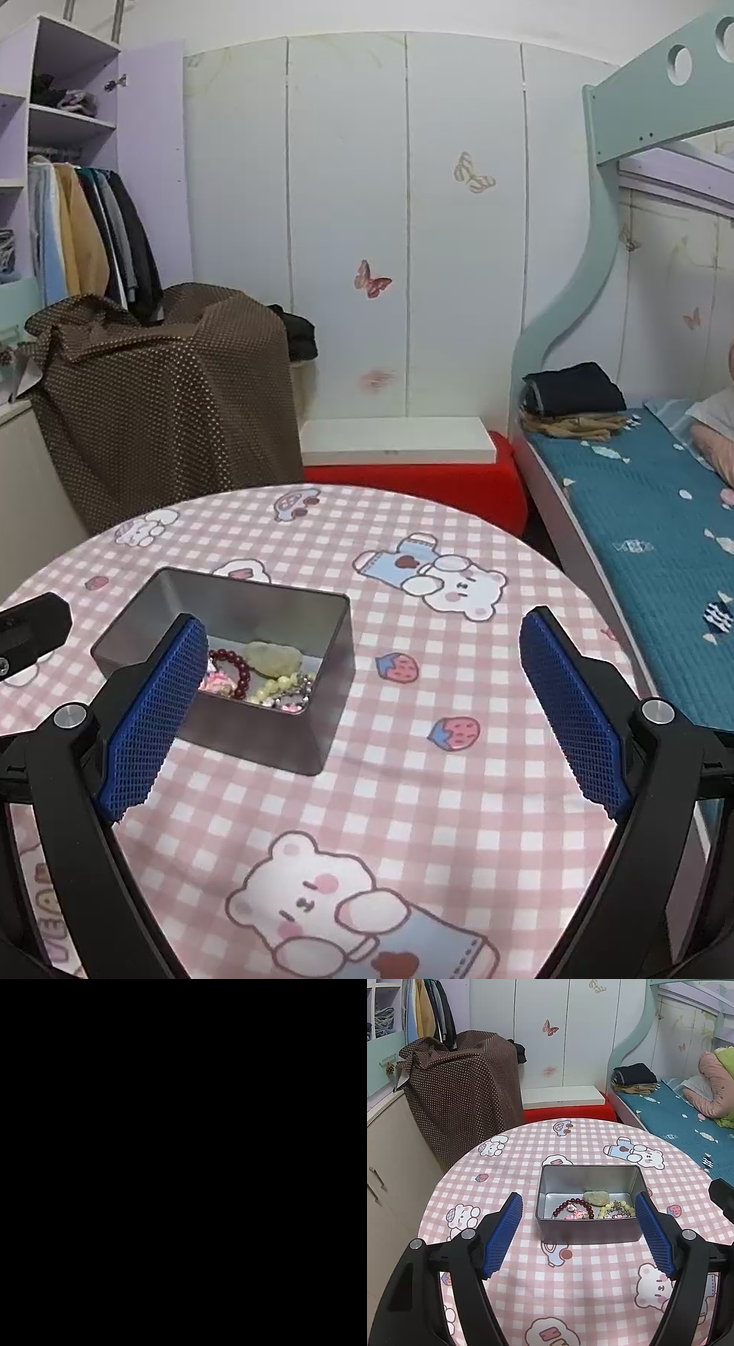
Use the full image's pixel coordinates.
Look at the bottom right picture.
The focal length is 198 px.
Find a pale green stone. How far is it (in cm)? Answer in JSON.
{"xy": [595, 1197], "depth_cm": 30.9}
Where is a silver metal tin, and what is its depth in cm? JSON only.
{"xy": [588, 1232], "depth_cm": 22.9}
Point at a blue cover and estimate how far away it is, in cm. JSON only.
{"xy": [723, 1141], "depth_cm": 101.0}
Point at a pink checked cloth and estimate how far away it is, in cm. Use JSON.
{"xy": [579, 1282], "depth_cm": 20.8}
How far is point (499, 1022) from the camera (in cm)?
119.3
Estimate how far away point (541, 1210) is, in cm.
26.0
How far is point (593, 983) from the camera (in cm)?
114.1
